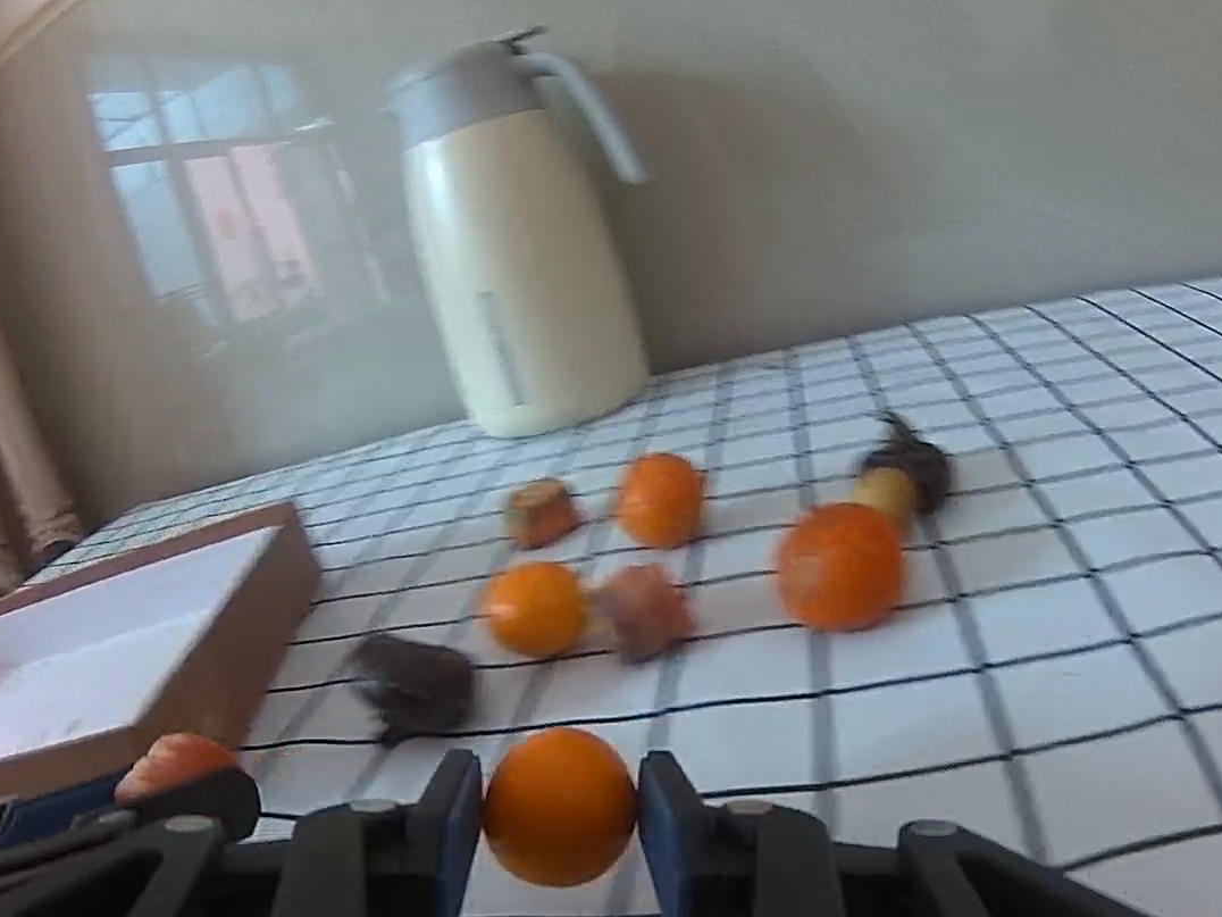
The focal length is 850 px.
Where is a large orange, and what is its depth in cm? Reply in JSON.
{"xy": [534, 606], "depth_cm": 27.9}
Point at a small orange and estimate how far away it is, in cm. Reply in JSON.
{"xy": [559, 811], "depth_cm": 12.6}
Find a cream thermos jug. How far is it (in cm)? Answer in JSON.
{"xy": [509, 232], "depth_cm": 50.2}
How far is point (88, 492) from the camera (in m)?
0.827
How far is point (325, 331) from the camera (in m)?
0.688
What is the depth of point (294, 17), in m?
0.571
